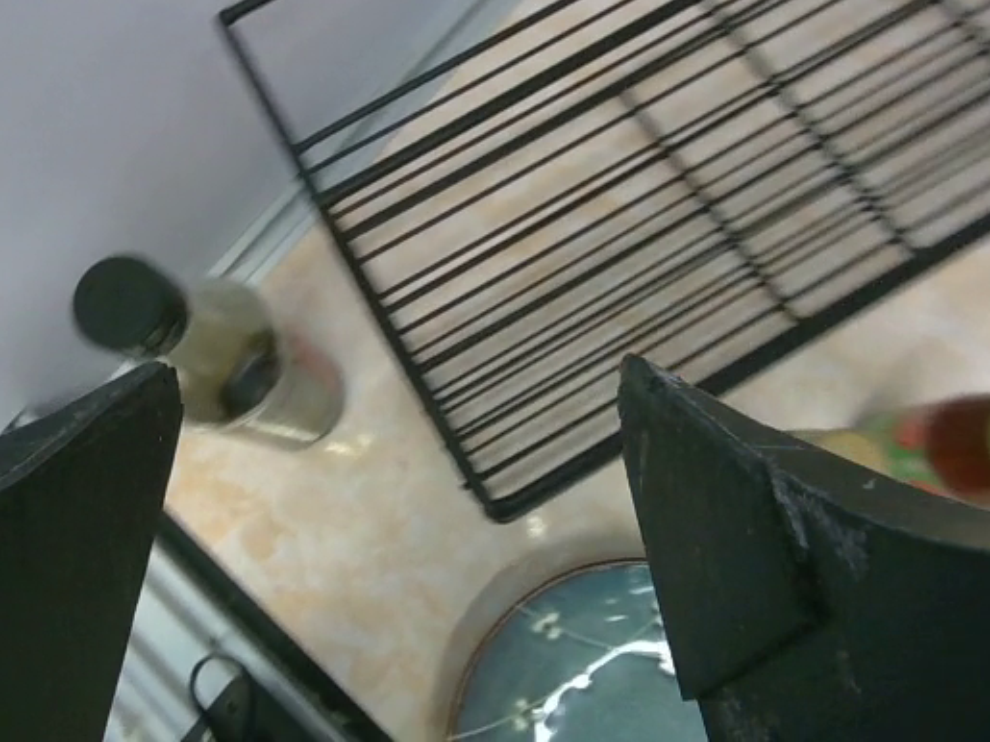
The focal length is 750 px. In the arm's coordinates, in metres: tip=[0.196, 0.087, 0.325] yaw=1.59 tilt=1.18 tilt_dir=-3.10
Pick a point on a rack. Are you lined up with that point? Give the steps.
Rack: pixel (691, 164)
Where the gripper would land if lowered straight down: (434, 472)
Offset right in the picture ≈ 0.167 m
Offset up in the picture ≈ 0.188 m
Picture right, in the arm's axes = (cos(yaw), sin(yaw)) = (cos(1.59), sin(1.59)) = (-0.019, 1.000)
Picture up, in the arm's axes = (-sin(yaw), cos(yaw)) = (-1.000, -0.019)
Move = offset right * picture right + offset up * picture up = 0.167 * (-0.019, 1.000) + 0.188 * (-1.000, -0.019) = (-0.191, 0.163) m
Goal = tip + move = (0.196, 0.087) + (-0.191, 0.163) = (0.005, 0.250) m
Distance to move = sqrt((-0.191)^2 + 0.163^2) = 0.251 m
Lined up (within 0.02 m)? 0.251 >= 0.02, so no
